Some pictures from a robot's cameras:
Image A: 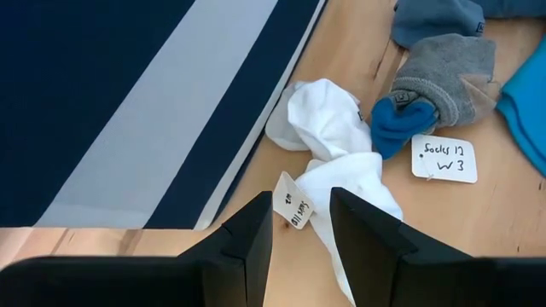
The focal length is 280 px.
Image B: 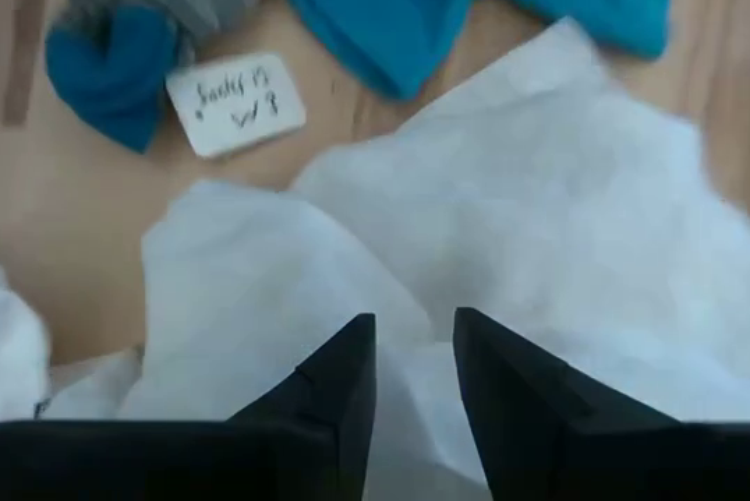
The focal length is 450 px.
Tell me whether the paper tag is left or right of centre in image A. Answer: Right
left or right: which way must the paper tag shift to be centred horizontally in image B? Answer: Right
